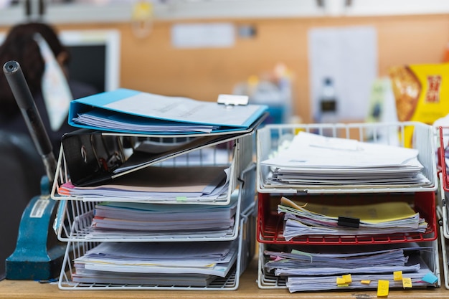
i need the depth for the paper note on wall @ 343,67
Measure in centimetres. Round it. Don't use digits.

Two hundred ninety-five centimetres.

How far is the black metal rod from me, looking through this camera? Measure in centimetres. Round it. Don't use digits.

One hundred twenty-eight centimetres.

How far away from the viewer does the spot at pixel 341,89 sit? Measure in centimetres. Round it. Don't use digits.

Two hundred ninety-seven centimetres.

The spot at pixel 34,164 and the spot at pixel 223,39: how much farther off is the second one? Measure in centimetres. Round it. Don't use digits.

One hundred eighteen centimetres.

